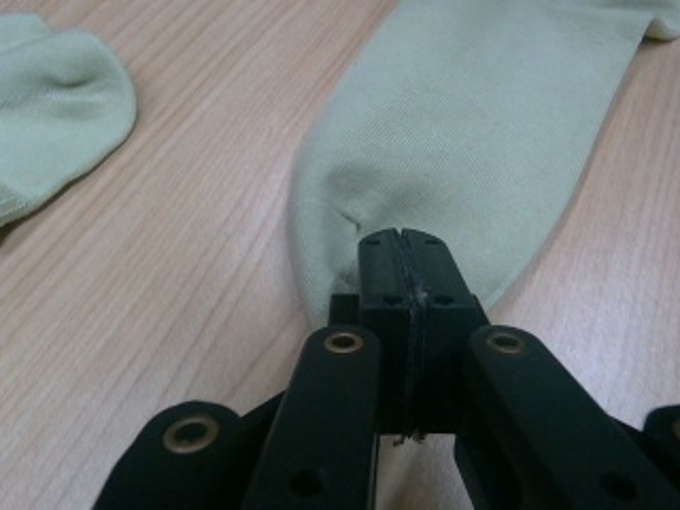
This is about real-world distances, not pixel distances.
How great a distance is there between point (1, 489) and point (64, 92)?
0.107 meters

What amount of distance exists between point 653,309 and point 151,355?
0.395ft

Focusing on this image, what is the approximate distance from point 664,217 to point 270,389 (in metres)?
0.111

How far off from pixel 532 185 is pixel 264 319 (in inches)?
3.13

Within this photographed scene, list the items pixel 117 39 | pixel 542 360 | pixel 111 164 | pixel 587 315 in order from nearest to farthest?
pixel 542 360, pixel 587 315, pixel 111 164, pixel 117 39

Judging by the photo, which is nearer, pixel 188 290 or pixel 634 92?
pixel 188 290

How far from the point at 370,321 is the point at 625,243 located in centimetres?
8.3

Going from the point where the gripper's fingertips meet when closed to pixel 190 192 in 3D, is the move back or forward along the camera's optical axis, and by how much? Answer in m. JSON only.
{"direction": "forward", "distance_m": 0.018}

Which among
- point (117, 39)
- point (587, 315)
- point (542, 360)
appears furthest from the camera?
point (117, 39)

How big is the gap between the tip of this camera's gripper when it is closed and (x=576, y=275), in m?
0.046

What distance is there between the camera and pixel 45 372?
108 millimetres

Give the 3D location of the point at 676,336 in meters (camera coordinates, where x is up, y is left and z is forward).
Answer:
(-0.019, -0.079, 0.105)

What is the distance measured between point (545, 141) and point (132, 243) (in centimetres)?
11.8

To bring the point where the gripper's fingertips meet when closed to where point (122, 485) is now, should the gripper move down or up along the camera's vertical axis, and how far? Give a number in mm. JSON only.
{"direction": "down", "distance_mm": 17}

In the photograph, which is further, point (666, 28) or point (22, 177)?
point (666, 28)

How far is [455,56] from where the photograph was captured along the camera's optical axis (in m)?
0.145

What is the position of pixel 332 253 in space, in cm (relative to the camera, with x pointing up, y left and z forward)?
(0.0, 0.2, 10.2)

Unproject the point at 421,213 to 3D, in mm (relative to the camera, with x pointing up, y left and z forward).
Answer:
(10, -19, 108)

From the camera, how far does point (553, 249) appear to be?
0.117 meters

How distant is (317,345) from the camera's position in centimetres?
6.8

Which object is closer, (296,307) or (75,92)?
(296,307)

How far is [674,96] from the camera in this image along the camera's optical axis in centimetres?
14.1

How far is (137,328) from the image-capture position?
4.42 inches

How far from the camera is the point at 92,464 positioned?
9.8 centimetres

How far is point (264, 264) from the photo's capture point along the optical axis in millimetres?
119

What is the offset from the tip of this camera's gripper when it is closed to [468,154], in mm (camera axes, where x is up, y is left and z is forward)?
(34, -20, 6)

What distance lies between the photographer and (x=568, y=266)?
0.377 ft
